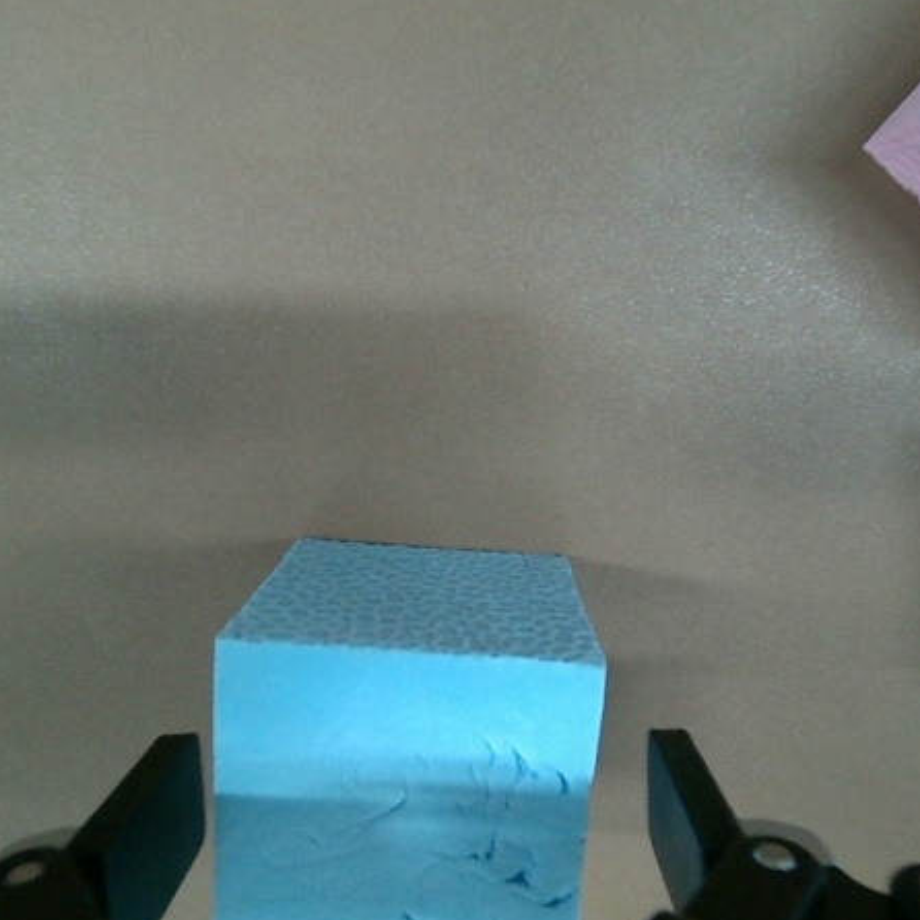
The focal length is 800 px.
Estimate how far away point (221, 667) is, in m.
0.12
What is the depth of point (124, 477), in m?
0.17
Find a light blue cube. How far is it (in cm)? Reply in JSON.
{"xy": [411, 786], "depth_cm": 12.2}
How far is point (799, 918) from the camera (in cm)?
9.3
